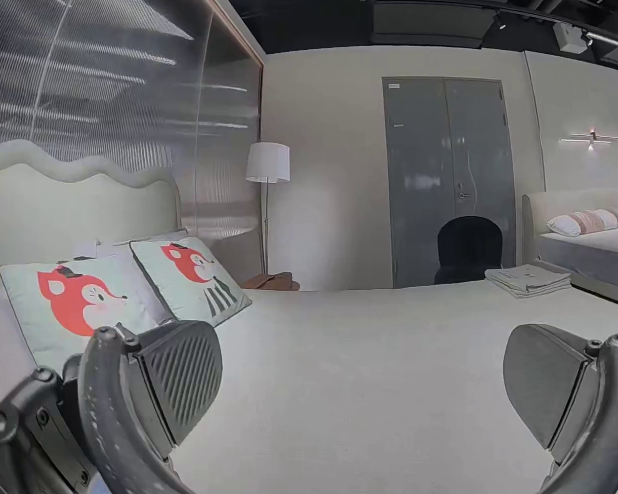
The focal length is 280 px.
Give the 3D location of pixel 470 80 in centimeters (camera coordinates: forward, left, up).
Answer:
(236.9, -176.2, 183.3)

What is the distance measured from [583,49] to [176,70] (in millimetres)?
4721

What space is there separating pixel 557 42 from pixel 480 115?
1904mm

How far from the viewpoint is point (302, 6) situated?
2633mm

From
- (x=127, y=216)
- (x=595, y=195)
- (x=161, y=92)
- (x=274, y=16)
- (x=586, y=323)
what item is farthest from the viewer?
(x=274, y=16)

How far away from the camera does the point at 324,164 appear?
2.83 metres

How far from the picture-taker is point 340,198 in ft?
9.34

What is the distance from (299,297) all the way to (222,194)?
4.253 feet

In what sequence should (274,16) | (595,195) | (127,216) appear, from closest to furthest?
(127,216)
(595,195)
(274,16)

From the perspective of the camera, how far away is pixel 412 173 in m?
2.68

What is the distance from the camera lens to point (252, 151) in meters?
2.17

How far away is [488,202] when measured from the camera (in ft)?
8.41

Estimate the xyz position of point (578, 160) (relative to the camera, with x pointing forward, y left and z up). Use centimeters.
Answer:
(216.6, -321.4, 90.6)

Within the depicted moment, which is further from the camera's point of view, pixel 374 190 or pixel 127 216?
pixel 374 190

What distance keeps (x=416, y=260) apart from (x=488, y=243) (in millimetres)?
1097

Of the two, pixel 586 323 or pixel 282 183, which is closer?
pixel 586 323

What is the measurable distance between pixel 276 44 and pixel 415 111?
1.89 m

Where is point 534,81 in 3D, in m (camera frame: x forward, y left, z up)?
(2.153, -2.638, 1.911)

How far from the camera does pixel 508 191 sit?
249.0cm

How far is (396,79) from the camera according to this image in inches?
100.40

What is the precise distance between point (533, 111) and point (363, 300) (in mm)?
3085

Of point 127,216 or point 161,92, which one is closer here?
point 127,216

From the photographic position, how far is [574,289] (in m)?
0.81
